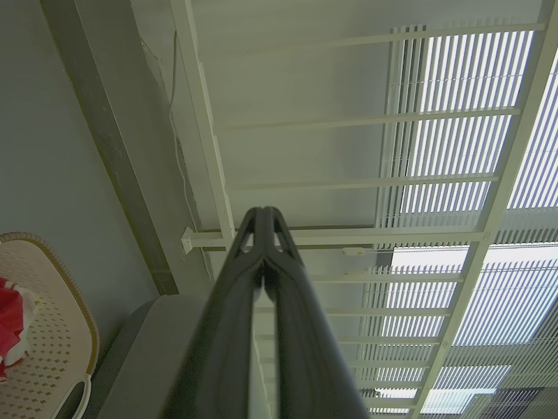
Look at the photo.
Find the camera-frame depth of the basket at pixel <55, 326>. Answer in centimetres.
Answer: 42.9
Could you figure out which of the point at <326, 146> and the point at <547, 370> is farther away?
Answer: point at <547, 370>
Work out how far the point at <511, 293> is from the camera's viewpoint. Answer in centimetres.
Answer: 125.3
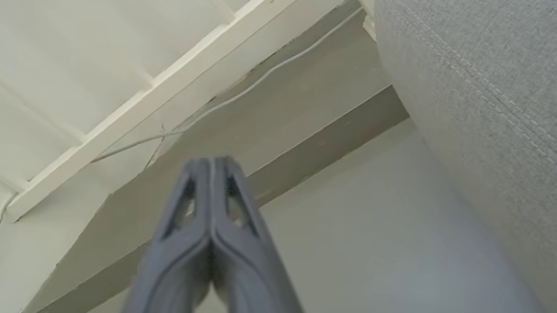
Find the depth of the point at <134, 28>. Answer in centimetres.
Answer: 94.7
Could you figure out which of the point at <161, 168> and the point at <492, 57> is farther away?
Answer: point at <161, 168>
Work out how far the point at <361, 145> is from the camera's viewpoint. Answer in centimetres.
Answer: 75.1
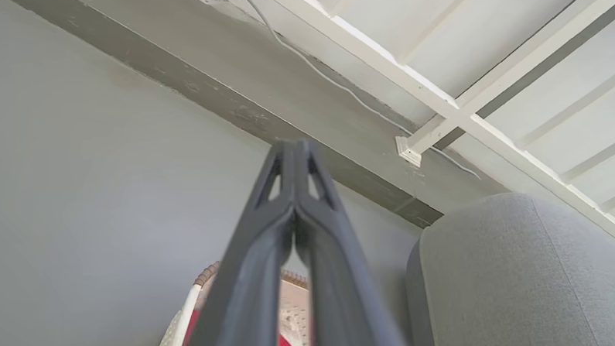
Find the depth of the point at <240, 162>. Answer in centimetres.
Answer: 71.3
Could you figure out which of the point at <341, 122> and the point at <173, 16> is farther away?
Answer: point at <341, 122>
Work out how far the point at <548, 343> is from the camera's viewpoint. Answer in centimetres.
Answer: 48.8
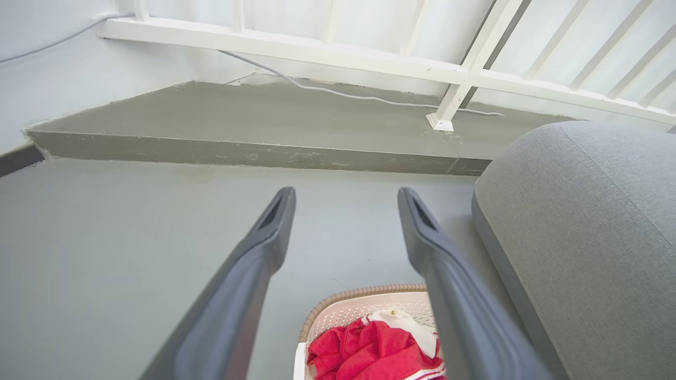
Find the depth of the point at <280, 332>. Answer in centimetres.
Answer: 41.3
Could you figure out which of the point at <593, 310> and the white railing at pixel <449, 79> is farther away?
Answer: white railing at pixel <449, 79>
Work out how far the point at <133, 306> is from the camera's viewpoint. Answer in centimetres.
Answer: 39.3
